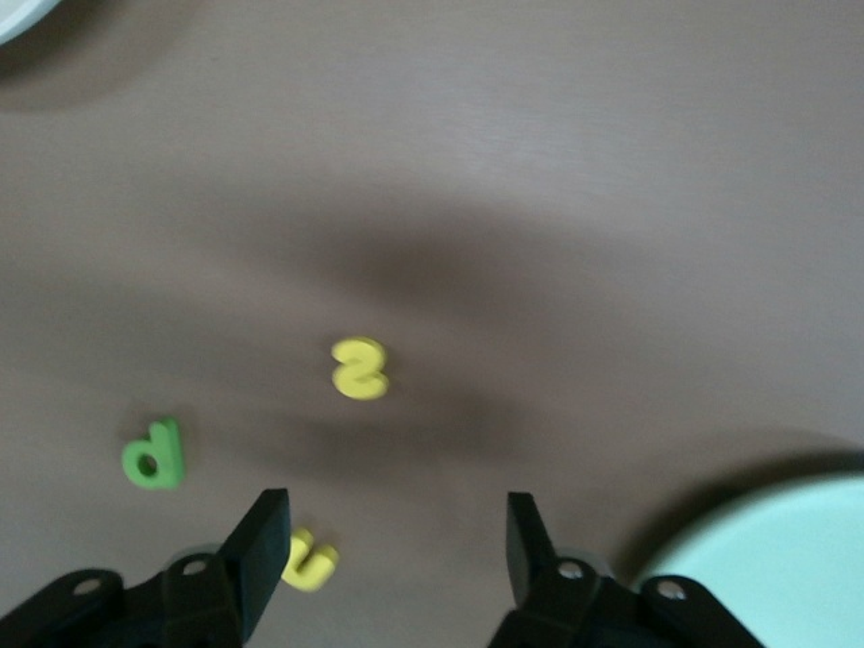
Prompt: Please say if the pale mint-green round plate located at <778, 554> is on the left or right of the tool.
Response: right

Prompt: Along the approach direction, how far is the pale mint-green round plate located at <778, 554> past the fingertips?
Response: 0.049 m

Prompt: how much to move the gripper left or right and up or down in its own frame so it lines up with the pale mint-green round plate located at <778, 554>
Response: right: 0.156 m; down: 0.043 m

